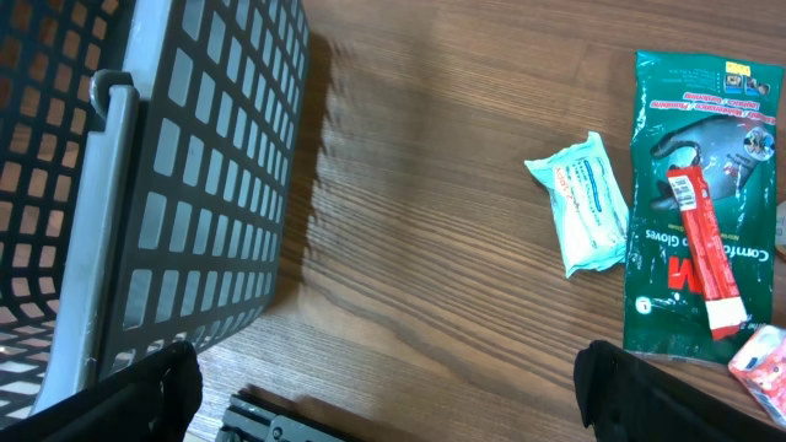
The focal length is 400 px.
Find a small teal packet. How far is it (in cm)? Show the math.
Pixel: (574, 173)
Edge pixels: (563, 150), (607, 268)
Apparent size = √((607 - 563)² + (268 - 150)²) = 126 px
Real size ≈ 11.7 cm
Distance from the camera = focal length × real size / apparent size = 400 × 11.7 / 126 = 37.1 cm
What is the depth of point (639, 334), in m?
0.35
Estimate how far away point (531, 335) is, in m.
0.38
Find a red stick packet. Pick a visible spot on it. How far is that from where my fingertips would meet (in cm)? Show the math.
Where the fingertips would meet: at (389, 362), depth ≈ 9.5 cm
Red stick packet: at (727, 313), depth ≈ 34.4 cm
Ahead = object depth - fingertip depth = 34.4 - 9.5 = 24.9 cm
Right of the fingertips ≈ 29.2 cm
Down from the fingertips ≈ 4.7 cm
Straight-line distance = √(ahead² + right² + down²) = √(24.9² + 29.2² + 4.7²) = 38.7 cm
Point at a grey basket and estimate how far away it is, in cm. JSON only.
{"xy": [176, 241], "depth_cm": 20.8}
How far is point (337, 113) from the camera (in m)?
0.44
